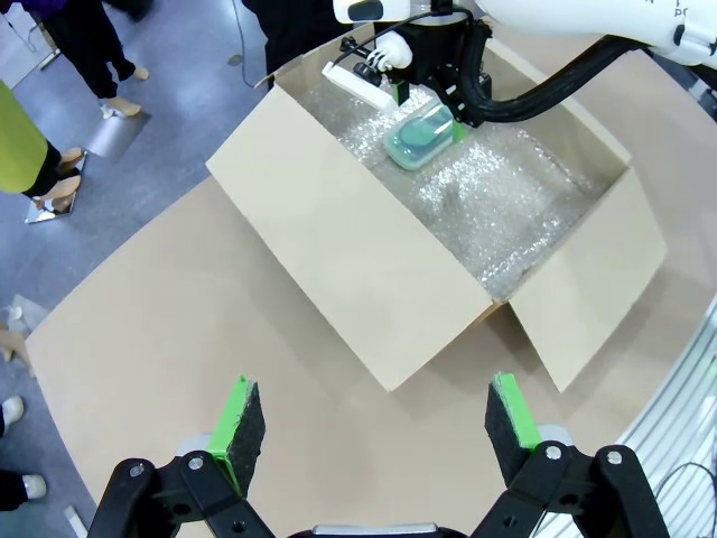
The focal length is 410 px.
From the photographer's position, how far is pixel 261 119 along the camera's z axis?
43.9 centimetres

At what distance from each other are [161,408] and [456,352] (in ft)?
1.137

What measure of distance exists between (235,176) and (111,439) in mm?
358

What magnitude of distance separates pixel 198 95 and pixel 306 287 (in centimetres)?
175.3

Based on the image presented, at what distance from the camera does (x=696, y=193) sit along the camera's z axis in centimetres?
49.1

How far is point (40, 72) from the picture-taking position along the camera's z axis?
1.972 meters

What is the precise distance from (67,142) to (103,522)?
2.354 metres

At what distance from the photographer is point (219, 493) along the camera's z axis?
0.282ft

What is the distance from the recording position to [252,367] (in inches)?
17.14

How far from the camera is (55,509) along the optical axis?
1149 millimetres

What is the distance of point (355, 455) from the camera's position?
40.3cm

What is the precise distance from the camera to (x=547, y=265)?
0.352 metres

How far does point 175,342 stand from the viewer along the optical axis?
1.462 feet

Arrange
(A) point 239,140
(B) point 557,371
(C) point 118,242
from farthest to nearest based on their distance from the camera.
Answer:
(C) point 118,242
(A) point 239,140
(B) point 557,371

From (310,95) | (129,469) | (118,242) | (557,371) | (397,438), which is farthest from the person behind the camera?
(118,242)

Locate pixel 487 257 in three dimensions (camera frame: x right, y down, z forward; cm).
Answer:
(15.1, -2.1, 45.7)

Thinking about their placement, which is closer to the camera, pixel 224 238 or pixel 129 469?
pixel 129 469

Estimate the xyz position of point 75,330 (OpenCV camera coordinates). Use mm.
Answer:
(-382, 74, 453)

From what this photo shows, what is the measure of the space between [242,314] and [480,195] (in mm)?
322

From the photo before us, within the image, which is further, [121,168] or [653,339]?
[121,168]

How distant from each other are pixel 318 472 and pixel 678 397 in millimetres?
504

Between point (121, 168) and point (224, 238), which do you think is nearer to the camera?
point (224, 238)

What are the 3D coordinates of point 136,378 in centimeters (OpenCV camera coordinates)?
(-27.0, 12.5, 43.3)
